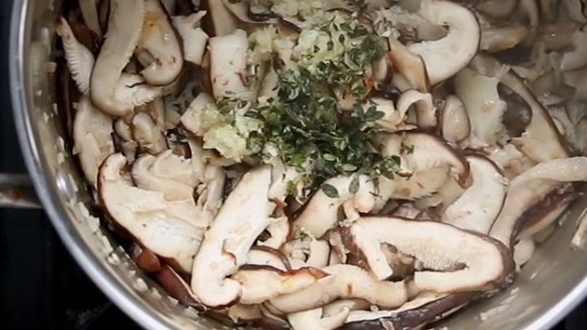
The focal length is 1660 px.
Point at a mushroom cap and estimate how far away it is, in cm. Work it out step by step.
Position in the image: (450, 44)
Edges: (440, 82), (452, 2)
Span in pixels = sqrt((452 - 440)^2 + (82 - 2)^2) = 81 px
True span ≈ 3.0 cm
Depth = focal length * true span / span in pixels = 1660 * 3.0 / 81 = 61.5 cm
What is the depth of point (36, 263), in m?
0.614
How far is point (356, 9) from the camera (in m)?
0.628
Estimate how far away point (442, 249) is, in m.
0.604
